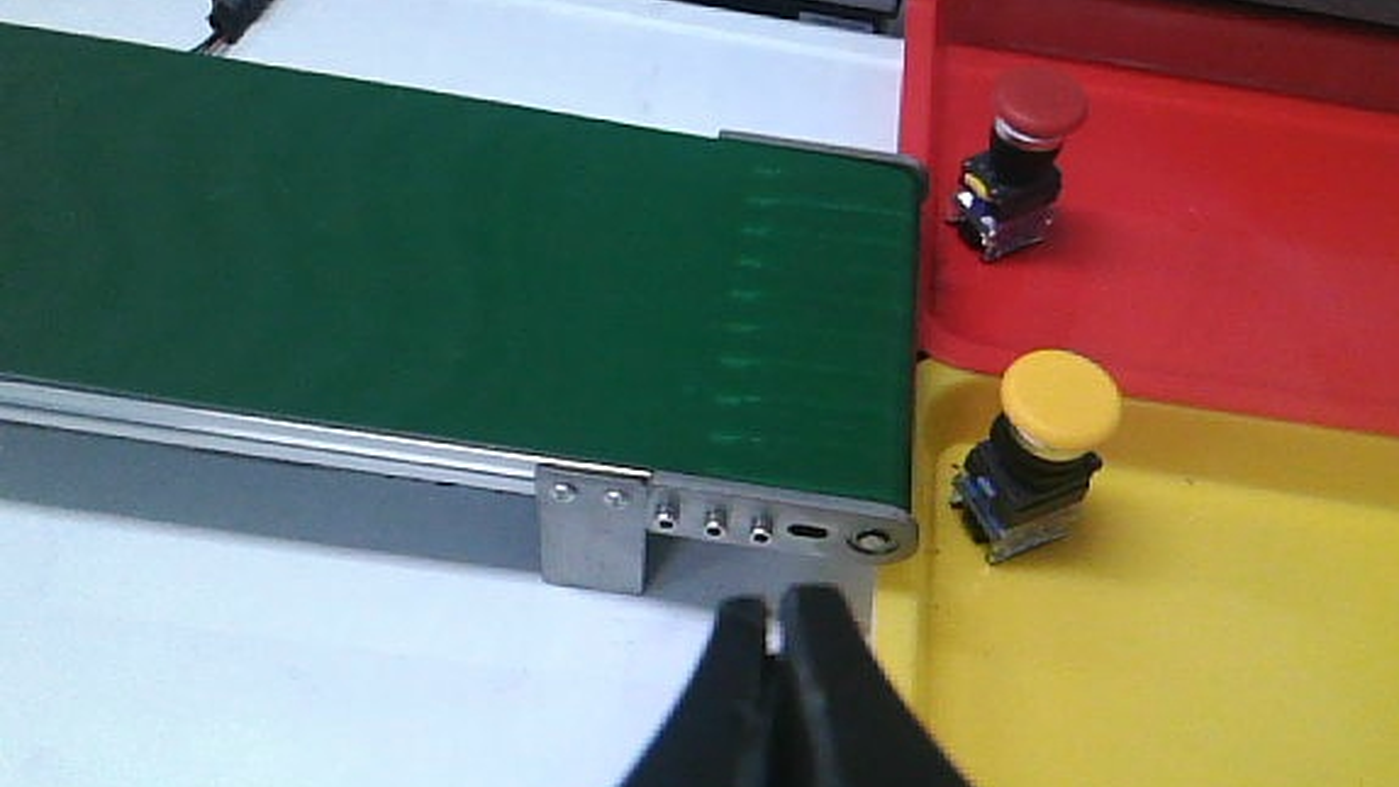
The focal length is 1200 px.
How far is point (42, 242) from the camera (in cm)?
37.9
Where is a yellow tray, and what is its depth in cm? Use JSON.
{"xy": [1258, 702], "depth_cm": 39.7}
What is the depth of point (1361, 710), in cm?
40.0
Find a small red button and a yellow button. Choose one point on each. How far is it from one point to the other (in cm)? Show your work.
Small red button: pixel (1041, 101), depth ≈ 46.3 cm
Yellow button: pixel (1058, 393), depth ≈ 37.5 cm
Gap in the image plane ≈ 11.1 cm
Depth gap = 46.3 − 37.5 = 8.8 cm
Distance = √(gap in the image plane² + depth gap²) = √(11.1² + 8.8²) = 14.2 cm
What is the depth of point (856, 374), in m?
0.381
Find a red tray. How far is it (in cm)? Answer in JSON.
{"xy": [1307, 227], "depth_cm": 54.6}
